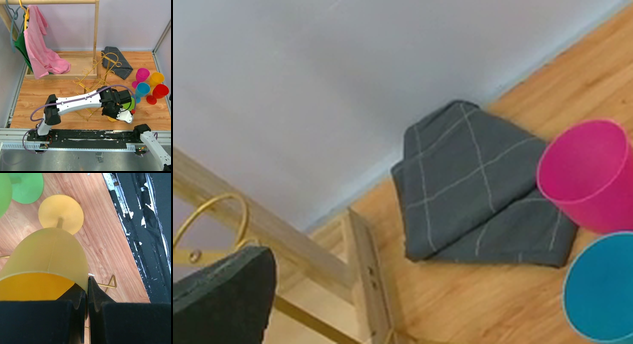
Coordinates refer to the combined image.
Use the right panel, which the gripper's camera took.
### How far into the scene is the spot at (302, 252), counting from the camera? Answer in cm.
76.8 centimeters

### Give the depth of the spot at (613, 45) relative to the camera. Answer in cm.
83.7 centimeters

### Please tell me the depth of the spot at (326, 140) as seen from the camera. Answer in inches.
38.3 inches

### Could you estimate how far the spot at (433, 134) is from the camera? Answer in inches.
36.6 inches

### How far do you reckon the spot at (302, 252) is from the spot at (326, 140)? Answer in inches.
9.7 inches

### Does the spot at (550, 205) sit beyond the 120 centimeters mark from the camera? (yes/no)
no

